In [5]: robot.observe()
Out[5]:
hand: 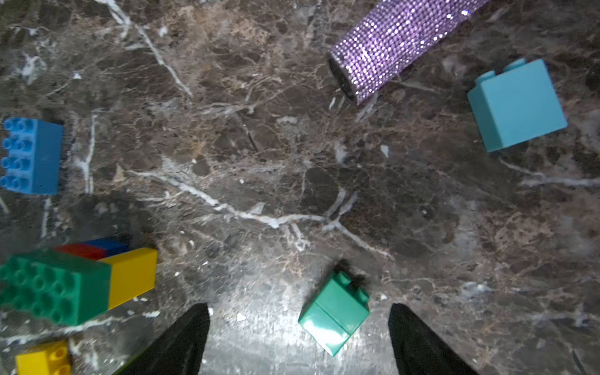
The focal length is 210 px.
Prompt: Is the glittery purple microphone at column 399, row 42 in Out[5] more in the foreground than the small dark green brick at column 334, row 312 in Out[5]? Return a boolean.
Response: True

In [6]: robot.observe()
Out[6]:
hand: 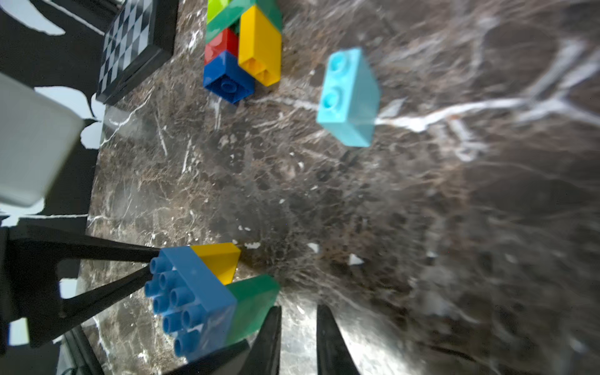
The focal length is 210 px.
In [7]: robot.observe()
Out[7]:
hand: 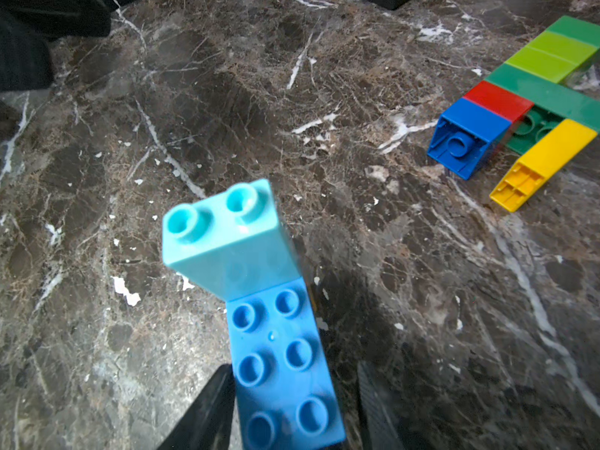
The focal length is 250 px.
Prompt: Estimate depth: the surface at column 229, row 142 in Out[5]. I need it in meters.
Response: 0.172 m

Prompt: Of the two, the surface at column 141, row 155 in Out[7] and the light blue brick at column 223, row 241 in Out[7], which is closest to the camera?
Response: The light blue brick at column 223, row 241 in Out[7]

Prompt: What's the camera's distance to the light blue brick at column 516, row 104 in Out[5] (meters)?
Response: 0.122 m

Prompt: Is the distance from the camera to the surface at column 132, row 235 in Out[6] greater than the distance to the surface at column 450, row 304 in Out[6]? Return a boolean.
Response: True

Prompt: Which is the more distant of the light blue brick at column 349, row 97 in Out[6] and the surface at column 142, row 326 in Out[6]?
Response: The surface at column 142, row 326 in Out[6]

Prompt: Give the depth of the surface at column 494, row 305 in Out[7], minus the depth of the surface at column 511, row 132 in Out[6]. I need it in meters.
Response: 0.044 m

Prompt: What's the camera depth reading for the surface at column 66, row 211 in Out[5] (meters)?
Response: 0.207 m

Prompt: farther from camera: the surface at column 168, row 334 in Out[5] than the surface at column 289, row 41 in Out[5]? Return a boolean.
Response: False

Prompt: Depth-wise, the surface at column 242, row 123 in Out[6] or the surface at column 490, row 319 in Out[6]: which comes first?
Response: The surface at column 490, row 319 in Out[6]

